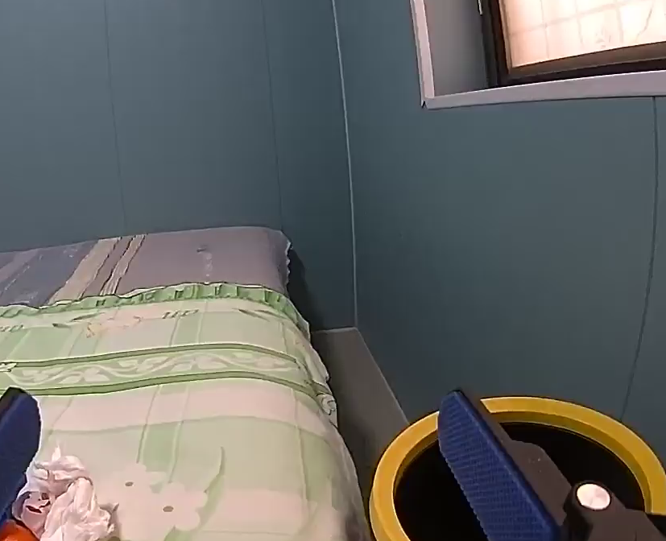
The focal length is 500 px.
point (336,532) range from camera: 0.4 m.
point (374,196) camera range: 1.6 m.
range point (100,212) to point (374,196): 1.0 m.
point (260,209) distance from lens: 1.8 m.
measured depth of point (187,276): 1.2 m.
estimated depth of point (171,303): 0.9 m.
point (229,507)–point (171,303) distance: 0.6 m.
